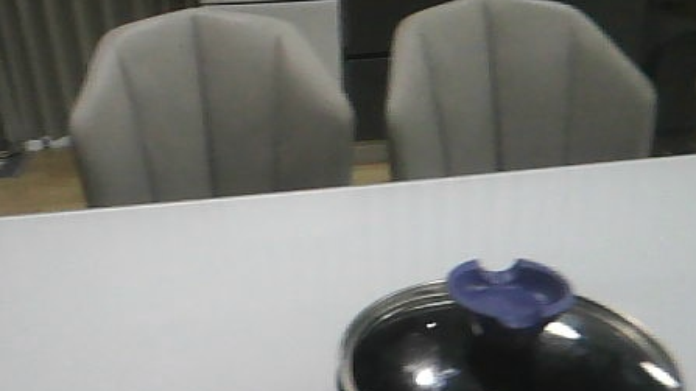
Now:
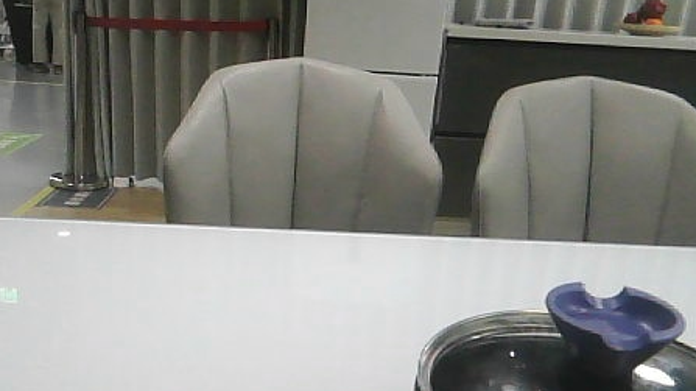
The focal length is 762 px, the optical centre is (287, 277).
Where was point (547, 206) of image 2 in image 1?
[458, 134]
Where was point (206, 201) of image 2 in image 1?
[122, 169]
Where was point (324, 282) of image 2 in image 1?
[247, 254]
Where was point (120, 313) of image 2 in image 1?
[46, 319]
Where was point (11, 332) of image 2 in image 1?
out of view
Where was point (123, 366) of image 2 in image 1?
[57, 378]
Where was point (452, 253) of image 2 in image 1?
[369, 203]
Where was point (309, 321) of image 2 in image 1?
[236, 300]
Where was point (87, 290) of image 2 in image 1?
[9, 298]
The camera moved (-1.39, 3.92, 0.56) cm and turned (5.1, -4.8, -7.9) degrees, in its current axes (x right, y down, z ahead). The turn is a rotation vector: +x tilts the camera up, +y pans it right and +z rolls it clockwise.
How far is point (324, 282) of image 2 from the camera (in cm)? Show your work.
Same point in image 1: (247, 254)
Lens distortion: small
Corrected for the turn = (247, 254) rotated by (-5.1, 4.8, 7.9) degrees = (310, 321)
Shift in y = 321 - 282 = 39 px
Pixels from centre = 321 - 277 = 44 px
Depth = (focal length * move down - pixels from centre * move ahead) / shift = (762 * 3.92 - 44 * 0.56) / 39 = (2987.04 - 24.64) / 39 = 2962.4 / 39 = 76.0 cm
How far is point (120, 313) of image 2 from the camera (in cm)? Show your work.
Same point in image 1: (46, 319)
Lens distortion: small
Corrected for the turn = (46, 319) rotated by (-5.1, 4.8, 7.9) degrees = (105, 357)
Shift in y = 357 - 313 = 44 px
Pixels from centre = 357 - 277 = 80 px
Depth = (focal length * move down - pixels from centre * move ahead) / shift = (762 * 3.92 - 80 * 0.56) / 44 = (2987.04 - 44.8) / 44 = 2942.24 / 44 = 66.9 cm
